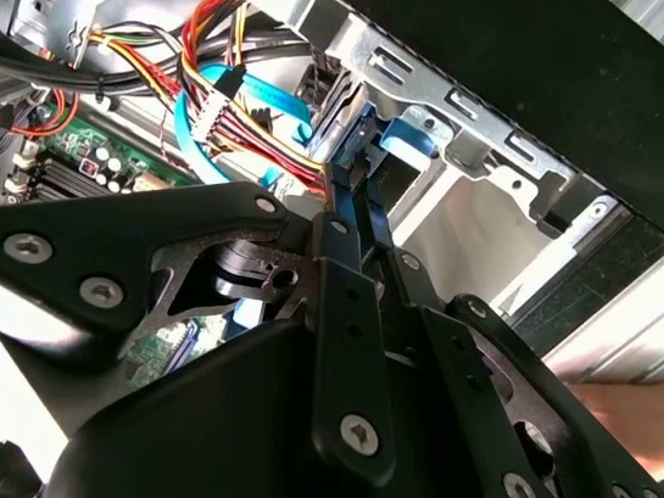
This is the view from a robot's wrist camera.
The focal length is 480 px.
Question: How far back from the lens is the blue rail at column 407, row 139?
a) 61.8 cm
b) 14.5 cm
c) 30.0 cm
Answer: b

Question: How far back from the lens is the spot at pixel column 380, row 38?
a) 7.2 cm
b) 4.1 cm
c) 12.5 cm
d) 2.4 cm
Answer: c

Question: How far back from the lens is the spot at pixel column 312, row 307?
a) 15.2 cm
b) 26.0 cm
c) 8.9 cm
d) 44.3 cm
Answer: c

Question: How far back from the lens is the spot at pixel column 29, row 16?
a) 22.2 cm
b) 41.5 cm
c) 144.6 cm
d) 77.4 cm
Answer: a

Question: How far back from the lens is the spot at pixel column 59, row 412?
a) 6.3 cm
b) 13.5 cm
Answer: a

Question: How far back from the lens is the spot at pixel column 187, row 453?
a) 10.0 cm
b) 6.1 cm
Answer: b

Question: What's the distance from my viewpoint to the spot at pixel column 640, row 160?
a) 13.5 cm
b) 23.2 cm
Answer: a

